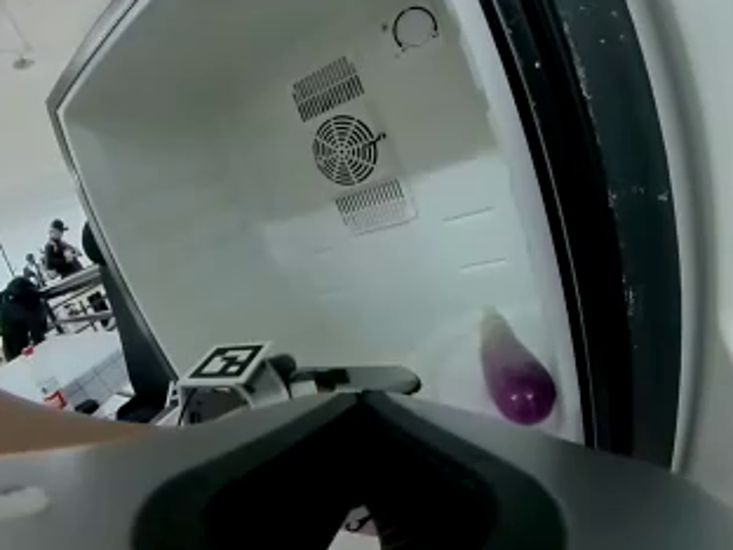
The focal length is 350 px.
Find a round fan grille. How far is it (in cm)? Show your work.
Pixel: (346, 149)
Opposite edges: (346, 116), (346, 184)
Apparent size = 184 - 116 = 68 px
Actual size ≈ 8.3 cm
Depth = focal length · actual size / apparent size = 350 · 8.3 / 68 = 42.7 cm
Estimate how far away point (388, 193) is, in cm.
42.0
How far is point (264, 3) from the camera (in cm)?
26.7
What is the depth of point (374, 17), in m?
0.34
